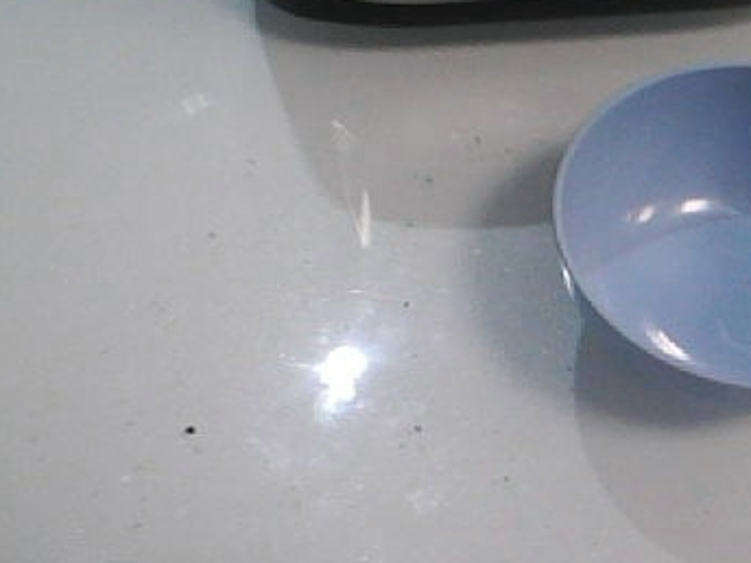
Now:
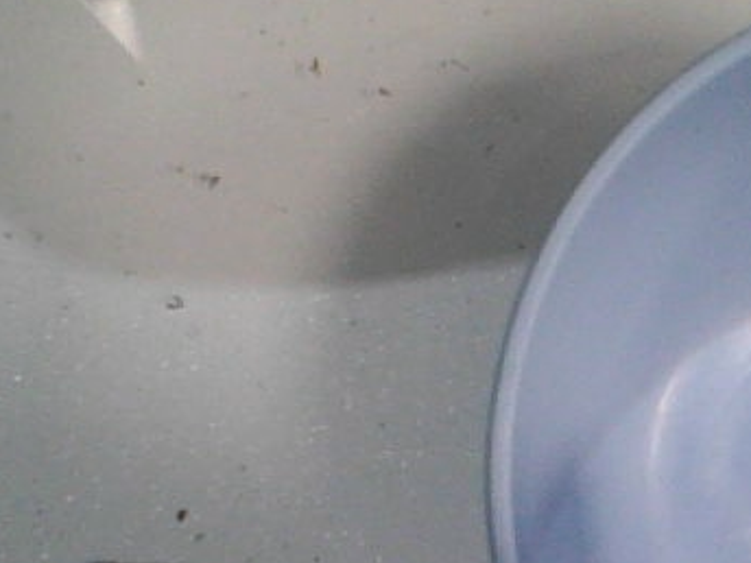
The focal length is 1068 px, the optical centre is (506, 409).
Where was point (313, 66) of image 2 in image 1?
[470, 139]
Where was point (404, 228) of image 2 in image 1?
[509, 198]
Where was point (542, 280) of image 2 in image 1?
[571, 145]
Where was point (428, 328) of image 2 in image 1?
[520, 237]
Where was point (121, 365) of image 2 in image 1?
[377, 247]
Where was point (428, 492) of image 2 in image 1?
[518, 301]
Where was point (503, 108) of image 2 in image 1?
[556, 155]
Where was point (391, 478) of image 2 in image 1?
[500, 295]
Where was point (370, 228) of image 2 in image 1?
[493, 198]
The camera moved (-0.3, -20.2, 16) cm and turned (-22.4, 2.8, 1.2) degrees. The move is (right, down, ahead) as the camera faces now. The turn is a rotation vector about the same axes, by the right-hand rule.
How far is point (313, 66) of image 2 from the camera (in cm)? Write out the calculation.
Same point in image 1: (470, 139)
Lens distortion: small
Without the rotation = (470, 139) rotated by (22.4, -2.8, -1.2) degrees = (392, -384)
Shift in y = -384 - 66 = -450 px
Pixels from centre = -384 - 409 = -793 px
Depth = (focal length * move down - pixels from centre * move ahead) / shift = (1068 * (-20.2) - (-793) * 16) / (-450) = (-21573.6 - (-12688)) / (-450) = -8885.6 / (-450) = 19.7 cm
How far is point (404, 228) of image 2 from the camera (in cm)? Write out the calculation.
Same point in image 1: (509, 198)
Lens distortion: small
Without the rotation = (509, 198) rotated by (22.4, -2.8, -1.2) degrees = (442, -300)
Shift in y = -300 - 228 = -528 px
Pixels from centre = -300 - 409 = -709 px
Depth = (focal length * move down - pixels from centre * move ahead) / shift = (1068 * (-20.2) - (-709) * 16) / (-528) = (-21573.6 - (-11344)) / (-528) = -10229.6 / (-528) = 19.4 cm
